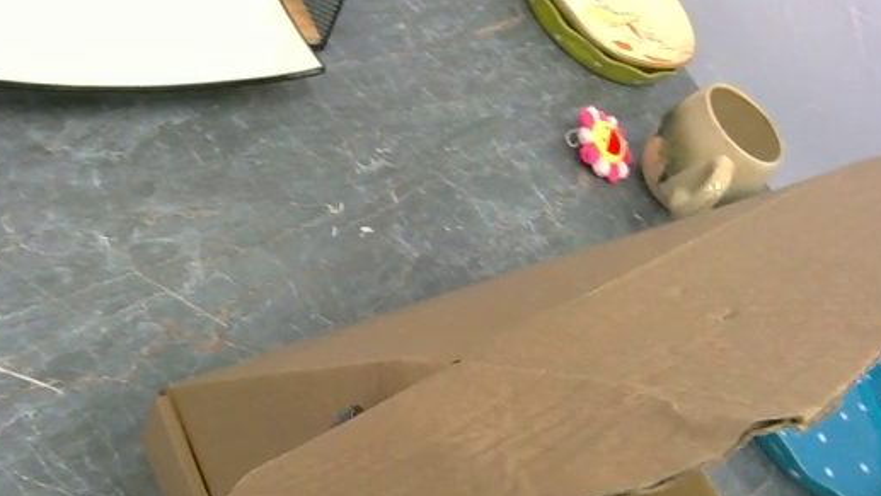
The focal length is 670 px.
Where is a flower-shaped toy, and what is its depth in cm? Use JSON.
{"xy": [598, 142], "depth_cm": 56.6}
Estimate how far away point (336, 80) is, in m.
0.493
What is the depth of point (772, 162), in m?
0.536
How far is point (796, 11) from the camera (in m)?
0.679
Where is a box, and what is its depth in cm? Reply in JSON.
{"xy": [564, 394], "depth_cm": 10.1}
